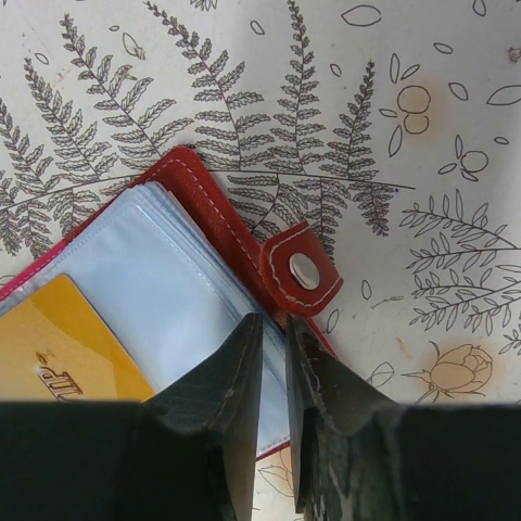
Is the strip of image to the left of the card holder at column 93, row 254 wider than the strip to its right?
No
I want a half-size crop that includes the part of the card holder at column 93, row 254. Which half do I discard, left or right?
Right
